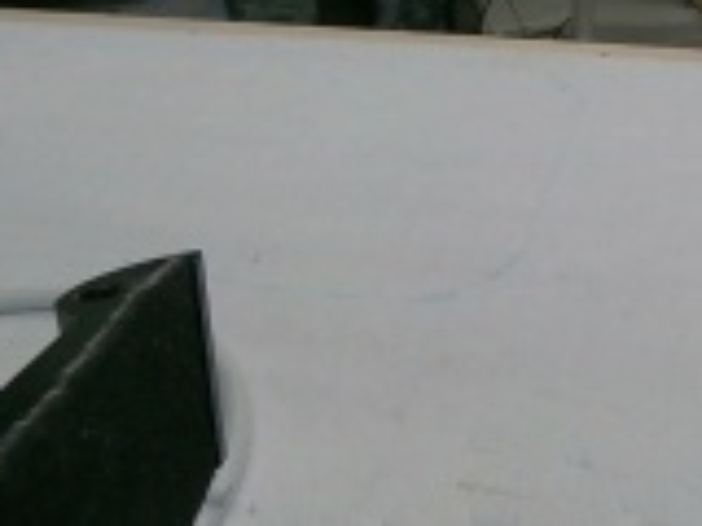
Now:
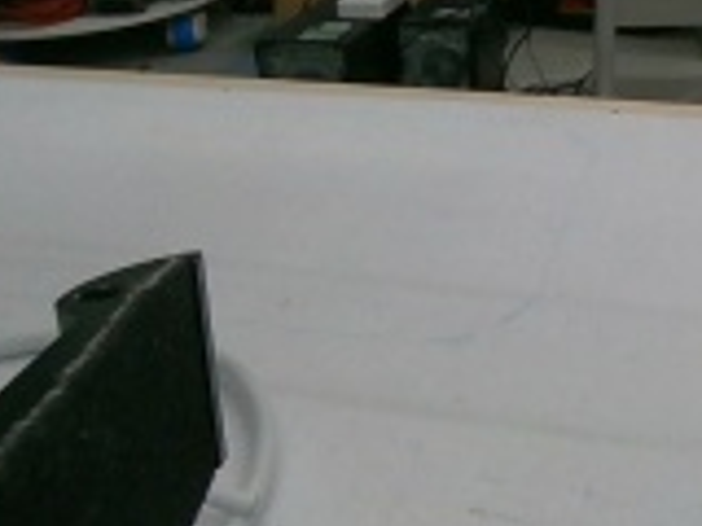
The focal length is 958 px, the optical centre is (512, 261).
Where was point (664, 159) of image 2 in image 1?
[656, 105]
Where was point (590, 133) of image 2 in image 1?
[577, 77]
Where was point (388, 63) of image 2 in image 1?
[362, 8]
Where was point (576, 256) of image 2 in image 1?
[566, 207]
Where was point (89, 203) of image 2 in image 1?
[44, 152]
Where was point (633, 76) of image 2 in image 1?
[613, 23]
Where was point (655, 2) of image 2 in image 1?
out of view
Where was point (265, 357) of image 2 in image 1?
[234, 317]
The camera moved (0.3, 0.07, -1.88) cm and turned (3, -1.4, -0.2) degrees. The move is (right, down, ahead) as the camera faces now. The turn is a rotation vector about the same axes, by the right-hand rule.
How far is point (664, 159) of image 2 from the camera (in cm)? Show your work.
Same point in image 1: (656, 105)
Lens distortion: small
Without the rotation = (656, 105) rotated by (-3, 1.4, 0.2) degrees = (679, 156)
Parallax in x = 679 − 664 = 15 px
Pixels from centre = 679 − 512 = 167 px
Depth = (focal length × move right − pixels from centre × move ahead) / parallax = (958 × 0.3 − 167 × (-1.88)) / 15 = (287.4 − (-313.96)) / 15 = 601.36 / 15 = 40.1 cm
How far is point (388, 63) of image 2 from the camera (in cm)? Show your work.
Same point in image 1: (362, 8)
Lens distortion: small
Without the rotation = (362, 8) rotated by (-3, 1.4, 0.2) degrees = (388, 61)
Parallax in y = 61 − 63 = -2 px, too small to triangulate
Depth ≈ 178.8 cm
